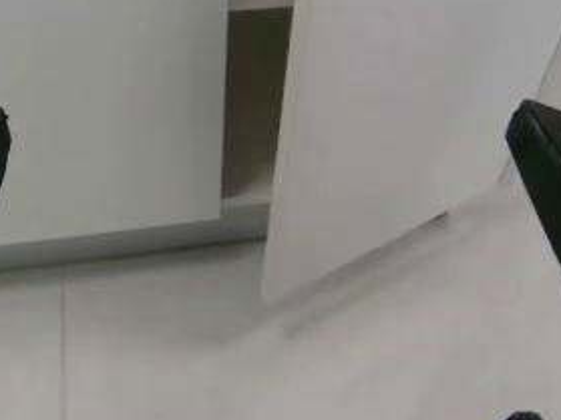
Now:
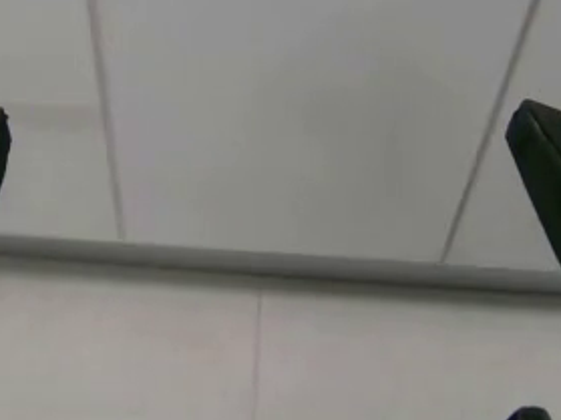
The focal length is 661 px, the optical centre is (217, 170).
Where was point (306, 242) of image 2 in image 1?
[90, 226]
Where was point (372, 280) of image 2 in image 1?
[172, 253]
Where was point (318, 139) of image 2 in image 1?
[70, 123]
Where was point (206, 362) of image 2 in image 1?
[9, 364]
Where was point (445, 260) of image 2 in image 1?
[227, 221]
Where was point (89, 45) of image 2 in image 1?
out of view
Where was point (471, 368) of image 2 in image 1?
[267, 318]
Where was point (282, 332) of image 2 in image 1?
[85, 319]
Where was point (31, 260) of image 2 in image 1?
out of view
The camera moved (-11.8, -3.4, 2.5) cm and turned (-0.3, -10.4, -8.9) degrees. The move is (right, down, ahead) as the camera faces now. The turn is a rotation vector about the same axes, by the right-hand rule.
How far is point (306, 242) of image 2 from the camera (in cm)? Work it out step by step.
Same point in image 1: (90, 226)
Lens distortion: small
With the camera's turn undone = (90, 226) rotated by (0.3, 10.4, 8.9) degrees = (204, 211)
Disparity in x = 204 − 306 = -102 px
Pixels from centre = 204 − 217 = -13 px
Depth = (focal length × move right − pixels from centre × move ahead) / disparity = (661 × (-11.8) − (-13) × 2.5) / (-102) = (-7799.8 − (-32.5)) / (-102) = -7767.3 / (-102) = 76.2 cm
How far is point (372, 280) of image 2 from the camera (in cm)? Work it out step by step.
Same point in image 1: (172, 253)
Lens distortion: small
With the camera's turn undone = (172, 253) rotated by (0.3, 10.4, 8.9) degrees = (280, 251)
Disparity in x = 280 − 372 = -92 px
Pixels from centre = 280 − 217 = 63 px
Depth = (focal length × move right − pixels from centre × move ahead) / disparity = (661 × (-11.8) − 63 × 2.5) / (-92) = (-7799.8 − 157.5) / (-92) = -7957.3 / (-92) = 86.5 cm
